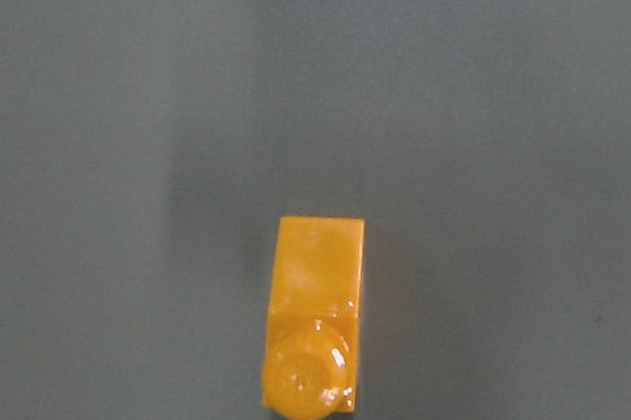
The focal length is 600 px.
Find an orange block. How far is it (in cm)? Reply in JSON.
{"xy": [310, 368], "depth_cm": 18.6}
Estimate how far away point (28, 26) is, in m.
0.25
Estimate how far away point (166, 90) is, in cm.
25.0
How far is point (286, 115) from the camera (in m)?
0.25
